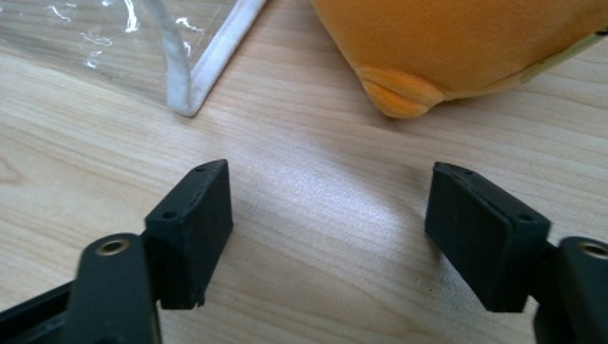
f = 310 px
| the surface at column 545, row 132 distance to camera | 12 centimetres. |
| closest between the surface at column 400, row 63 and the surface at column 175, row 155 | The surface at column 400, row 63. |
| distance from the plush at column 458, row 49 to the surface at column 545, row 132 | 7 centimetres. |
